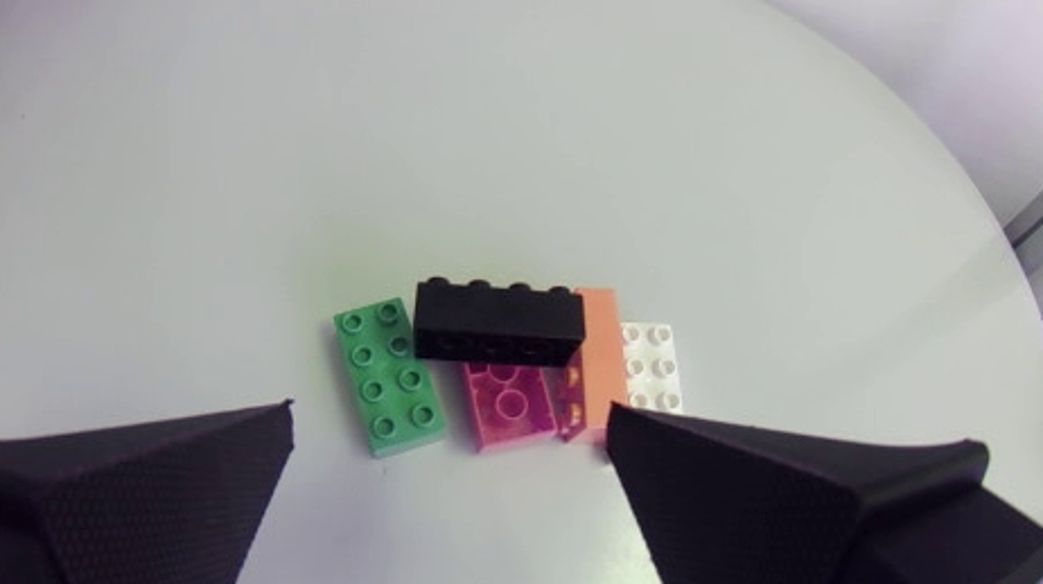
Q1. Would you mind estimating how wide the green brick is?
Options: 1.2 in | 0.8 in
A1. 1.2 in

